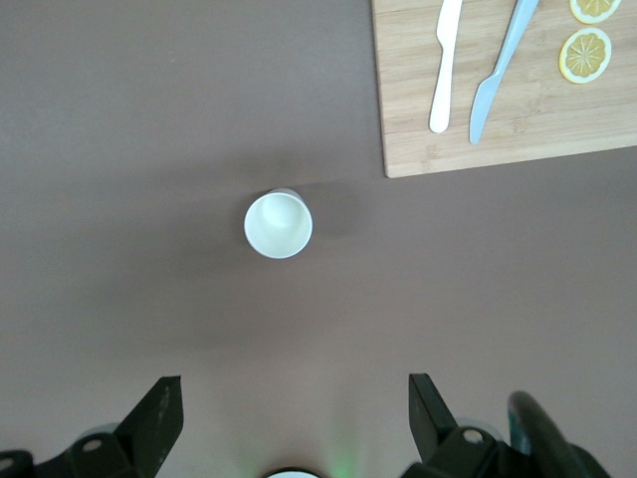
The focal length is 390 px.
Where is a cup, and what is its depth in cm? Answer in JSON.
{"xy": [277, 224], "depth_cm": 50.2}
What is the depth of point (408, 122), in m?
0.47
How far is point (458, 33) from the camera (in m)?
0.44
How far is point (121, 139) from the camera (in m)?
0.47
